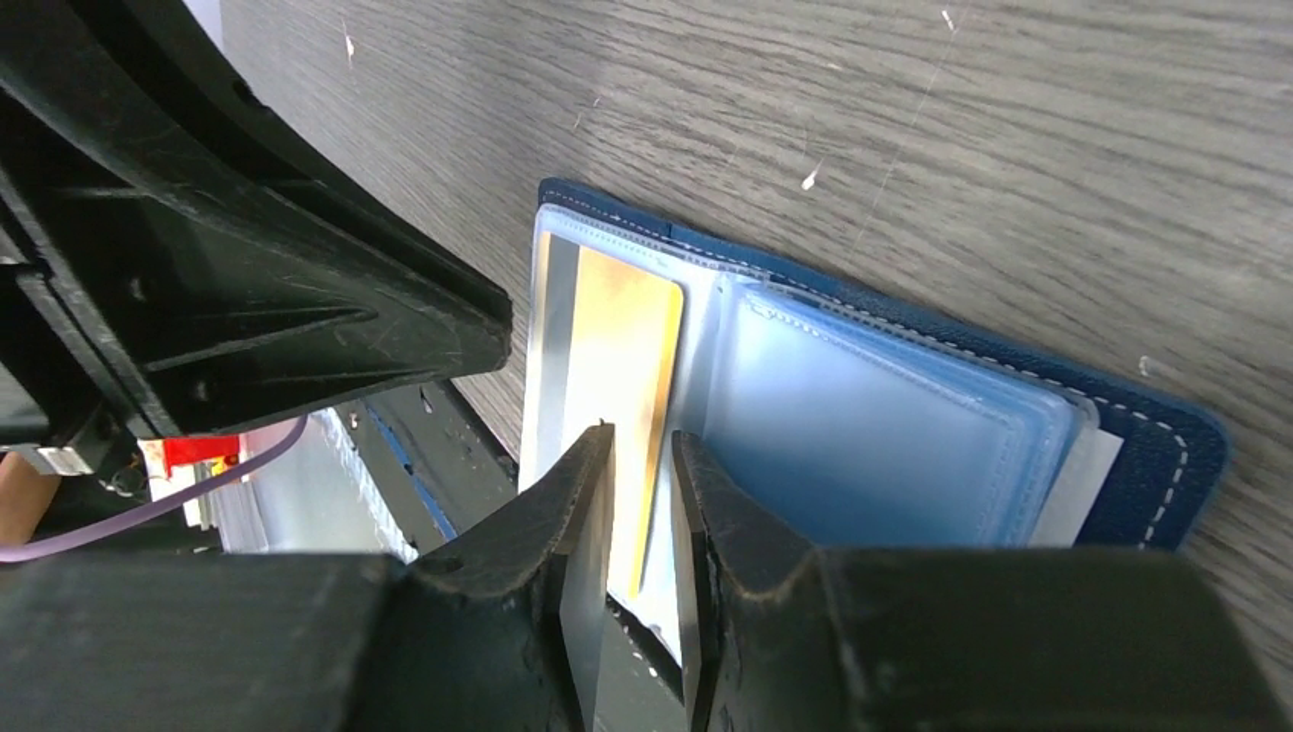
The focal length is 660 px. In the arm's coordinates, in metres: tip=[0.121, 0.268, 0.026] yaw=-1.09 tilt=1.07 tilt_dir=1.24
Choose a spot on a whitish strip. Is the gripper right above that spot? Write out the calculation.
Whitish strip: pixel (1074, 481)
Spot straight below the gripper: (654, 438)
Error right in the picture ≈ 0.083 m
Error up in the picture ≈ 0.013 m (measured parallel to the ground, though from here the point appears below the landing spot)
Picture right, in the arm's axes = (cos(yaw), sin(yaw)) = (cos(-1.09), sin(-1.09)) = (0.462, -0.887)
Picture up, in the arm's axes = (-sin(yaw), cos(yaw)) = (0.887, 0.462)
Move = error right × picture right + error up × picture up = 0.083 × (0.462, -0.887) + 0.013 × (0.887, 0.462) = (0.050, -0.068) m
New position = tip + move = (0.121, 0.268) + (0.050, -0.068) = (0.171, 0.200) m
Distance to move = √(0.050² + (-0.068)²) = 0.084 m
Lined up (within 0.02 m)? 0.084 ≥ 0.02, so no
